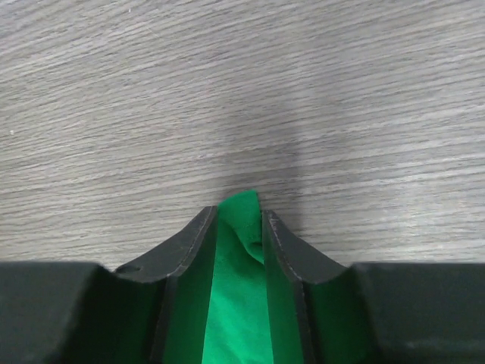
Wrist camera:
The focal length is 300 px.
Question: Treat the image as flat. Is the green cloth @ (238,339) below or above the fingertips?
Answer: Below

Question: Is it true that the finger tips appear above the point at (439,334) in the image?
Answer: Yes

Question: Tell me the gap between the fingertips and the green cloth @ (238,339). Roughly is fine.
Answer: Approx. 0.07 metres

